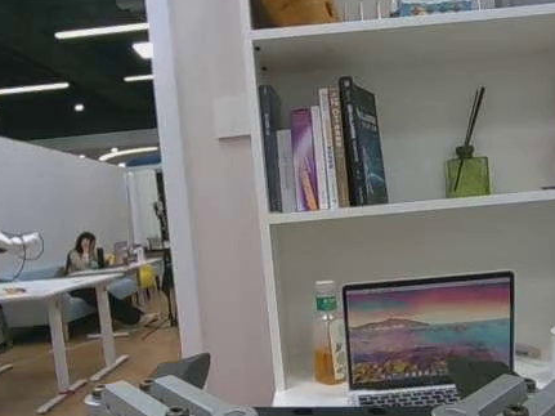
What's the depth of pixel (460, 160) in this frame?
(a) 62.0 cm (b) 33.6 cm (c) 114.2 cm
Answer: (c) 114.2 cm
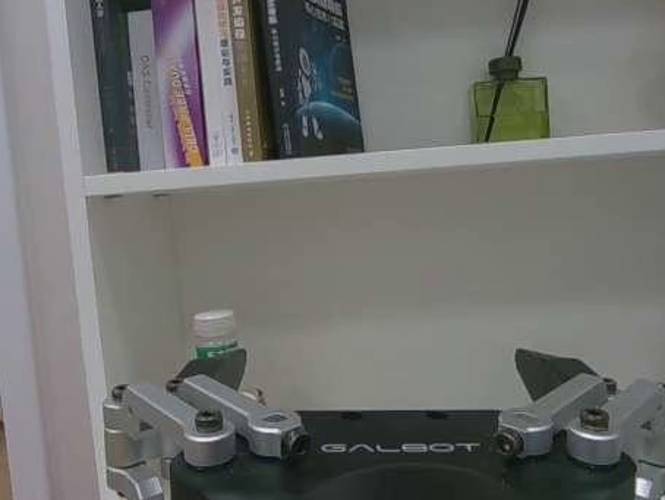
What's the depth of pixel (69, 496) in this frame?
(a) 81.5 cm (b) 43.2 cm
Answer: (a) 81.5 cm
